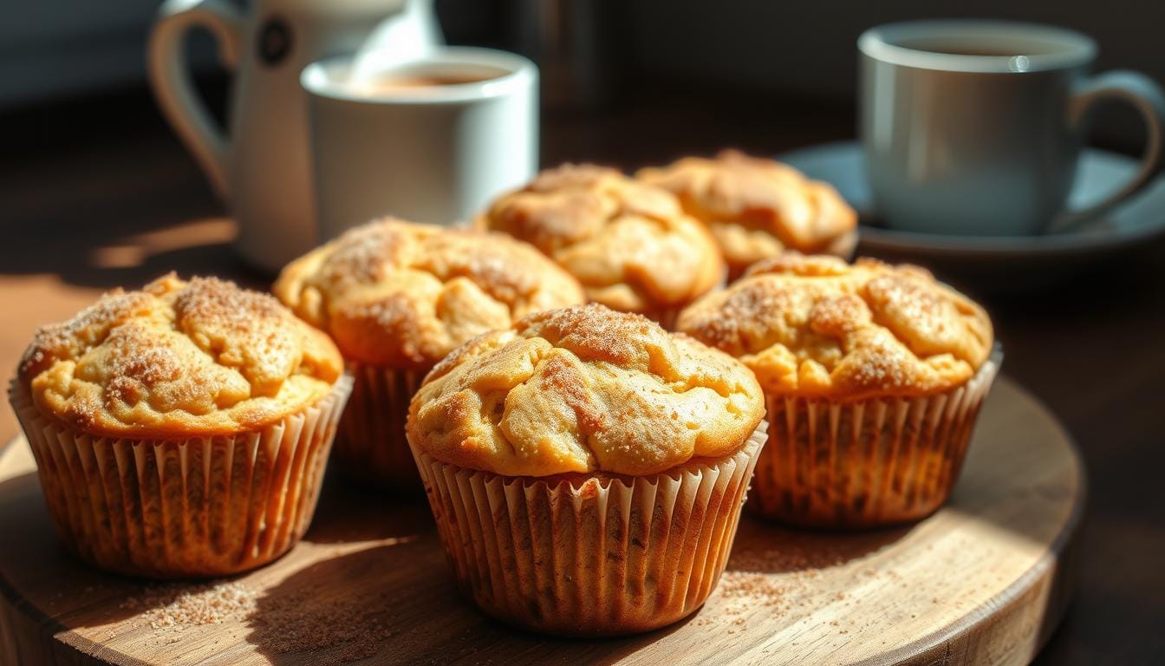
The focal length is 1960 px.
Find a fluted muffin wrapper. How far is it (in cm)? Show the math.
Location: (592, 540)
Edges: (445, 547), (735, 533)
Span in the image = √((735 - 445)² + (547 - 533)²) = 290 px
Physical span ≈ 6.5 cm
Distance from the camera = focal length · physical span / span in the image = 1960 · 6.5 / 290 = 43.9 cm
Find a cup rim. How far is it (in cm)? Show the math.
Location: (437, 94)
Edges: (300, 84), (535, 73)
Span in the image = √((535 - 300)² + (84 - 73)²) = 235 px
Physical span ≈ 7.4 cm
Distance from the camera = focal length · physical span / span in the image = 1960 · 7.4 / 235 = 61.7 cm
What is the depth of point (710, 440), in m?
0.431
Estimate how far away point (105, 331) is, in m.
0.465
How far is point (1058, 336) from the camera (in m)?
0.627
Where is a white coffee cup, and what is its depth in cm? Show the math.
Location: (419, 137)
Edges: (315, 158), (536, 111)
Span in the image = √((536 - 315)² + (158 - 111)²) = 226 px
Physical span ≈ 6.9 cm
Distance from the camera = focal length · physical span / span in the image = 1960 · 6.9 / 226 = 59.8 cm
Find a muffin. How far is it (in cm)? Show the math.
Location: (586, 469)
Edges: (419, 462), (747, 476)
Span in the image = √((747 - 419)² + (476 - 462)²) = 328 px
Physical span ≈ 7.3 cm
Distance from the camera = focal length · physical span / span in the image = 1960 · 7.3 / 328 = 43.6 cm
